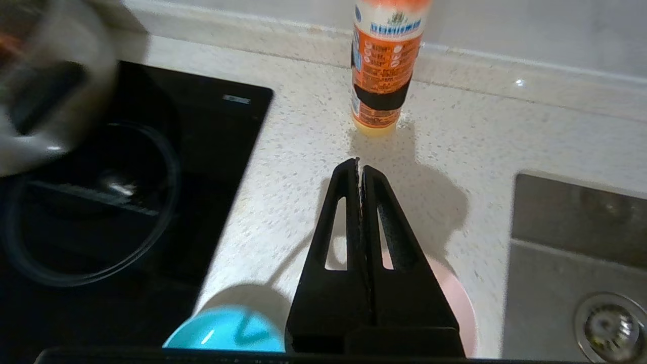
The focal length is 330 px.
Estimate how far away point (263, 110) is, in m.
0.40
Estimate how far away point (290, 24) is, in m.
0.40
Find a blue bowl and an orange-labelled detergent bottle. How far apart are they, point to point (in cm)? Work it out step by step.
Blue bowl: pixel (228, 327), depth ~ 29.6 cm
Orange-labelled detergent bottle: pixel (389, 19), depth ~ 23.4 cm
Offset across the image ~ 28.3 cm
Depth offset = 29.6 - 23.4 = 6.2 cm
Straight-line distance = sqrt(offset across the image**2 + depth offset**2) = sqrt(28.3**2 + 6.2**2) = 29.0 cm
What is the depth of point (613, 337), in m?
0.30
